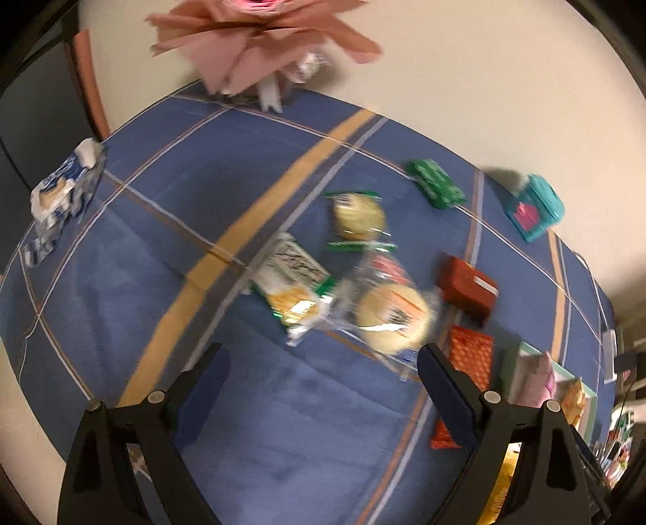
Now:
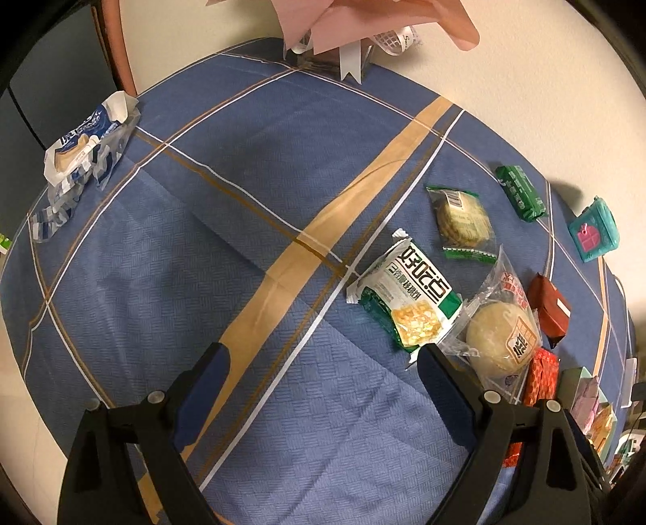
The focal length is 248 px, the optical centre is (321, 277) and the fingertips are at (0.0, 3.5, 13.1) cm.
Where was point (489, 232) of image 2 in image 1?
[382, 224]
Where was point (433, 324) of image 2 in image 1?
[310, 304]
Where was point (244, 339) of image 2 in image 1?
[170, 328]
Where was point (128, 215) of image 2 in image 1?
[98, 242]
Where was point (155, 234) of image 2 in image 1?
[115, 256]
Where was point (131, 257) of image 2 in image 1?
[100, 274]
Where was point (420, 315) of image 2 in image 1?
[296, 298]
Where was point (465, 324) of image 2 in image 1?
[349, 305]
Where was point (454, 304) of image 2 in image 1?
[329, 287]
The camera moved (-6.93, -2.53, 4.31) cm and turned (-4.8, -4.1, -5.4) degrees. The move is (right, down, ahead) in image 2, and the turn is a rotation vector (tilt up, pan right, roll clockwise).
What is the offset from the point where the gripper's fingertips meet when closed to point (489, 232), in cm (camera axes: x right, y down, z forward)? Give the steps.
Same point in image 1: (382, 224)
Lens distortion: too large to triangulate
Depth: about 18.3 cm
Right of the camera: about 15.1 cm
Down from the camera: about -4.0 cm
Offset = (right, down, depth) - fingertips = (15.1, -4.0, 18.3) - (0.0, 3.5, 13.1) = (15.1, -7.5, 5.2) cm
Between the fingers? no
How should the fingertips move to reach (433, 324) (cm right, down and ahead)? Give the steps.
Same point in image 1: (310, 304)
Lens distortion: too large to triangulate
Depth: about 14.7 cm
Right of the camera: about 7.2 cm
Down from the camera: about 3.0 cm
Offset = (right, down, depth) - fingertips = (7.2, 3.0, 14.7) - (0.0, 3.5, 13.1) = (7.2, -0.5, 1.6) cm
Between the fingers? no
